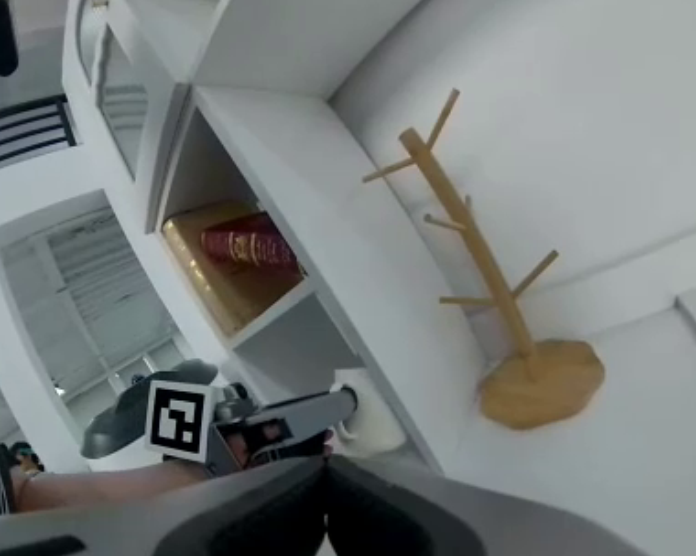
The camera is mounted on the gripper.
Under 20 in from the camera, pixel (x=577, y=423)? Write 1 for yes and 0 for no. 1
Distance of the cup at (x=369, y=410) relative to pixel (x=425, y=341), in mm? Roughly 107 mm.
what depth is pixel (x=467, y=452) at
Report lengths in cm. Estimated at 26.4 cm.
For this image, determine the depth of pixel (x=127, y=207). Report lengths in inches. It's 47.9 in away.
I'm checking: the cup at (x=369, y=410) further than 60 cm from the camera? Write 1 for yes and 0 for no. 0
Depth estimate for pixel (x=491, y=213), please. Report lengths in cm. About 36.5 cm from the camera.
